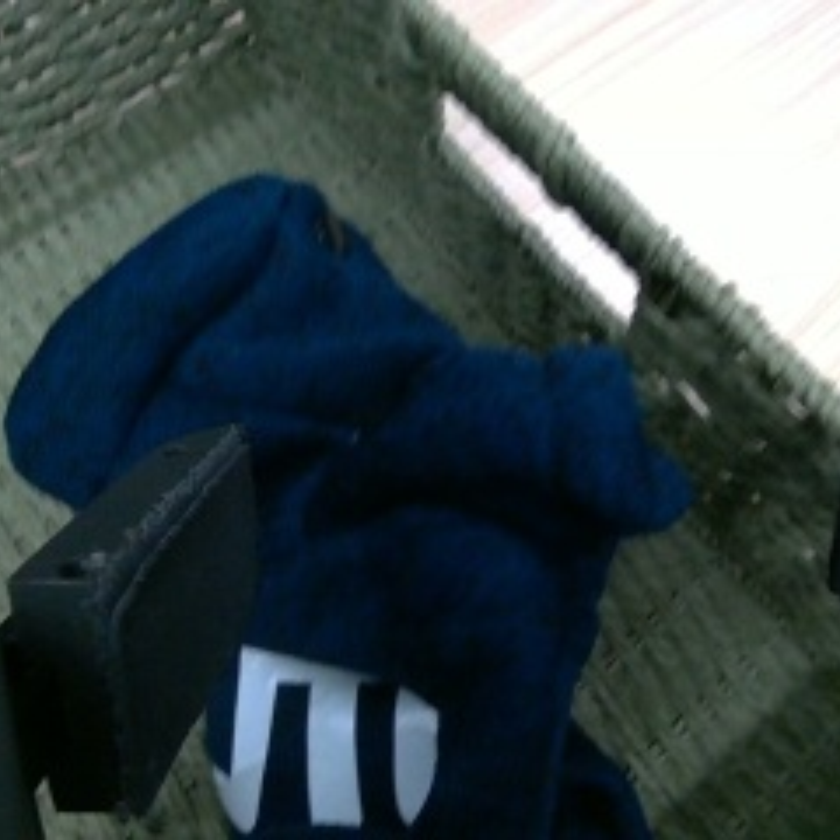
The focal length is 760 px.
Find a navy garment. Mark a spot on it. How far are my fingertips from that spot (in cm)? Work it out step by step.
Where the fingertips would meet: pixel (544, 470), depth ≈ 11.4 cm
Navy garment: pixel (460, 474), depth ≈ 14.3 cm
Forward = object depth - fingertip depth = 14.3 - 11.4 = 2.9 cm
Right of the fingertips ≈ -1.3 cm
Down from the fingertips ≈ 0.3 cm
Distance = √(forward² + right² + down²) = √(2.9² + (-1.3)² + 0.3²) = 3.2 cm
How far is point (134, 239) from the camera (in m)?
0.294
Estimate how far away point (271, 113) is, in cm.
31.2
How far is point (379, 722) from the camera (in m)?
0.160
